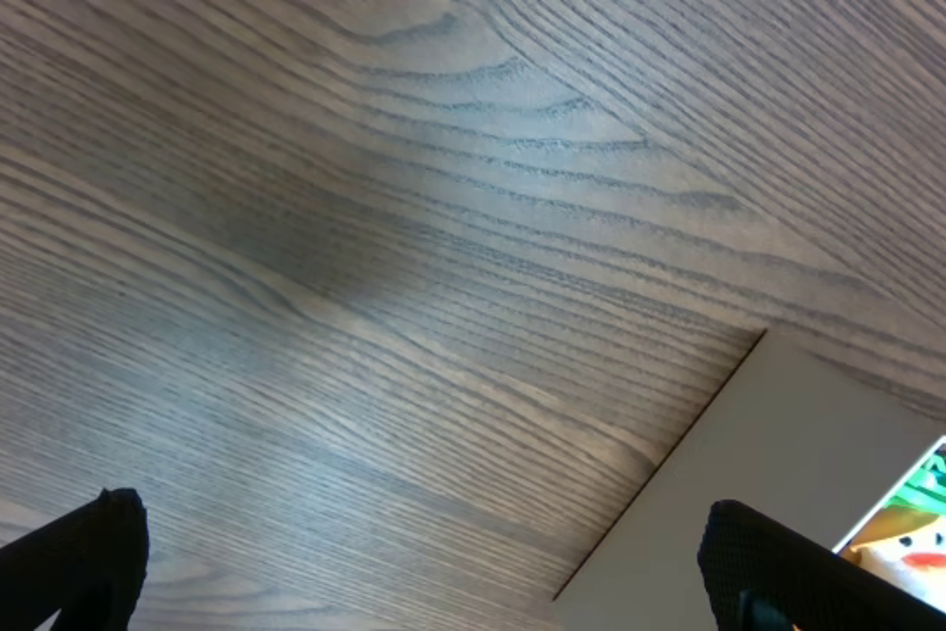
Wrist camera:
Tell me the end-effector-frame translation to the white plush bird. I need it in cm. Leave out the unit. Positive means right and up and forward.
[+24.4, -15.6, +12.6]

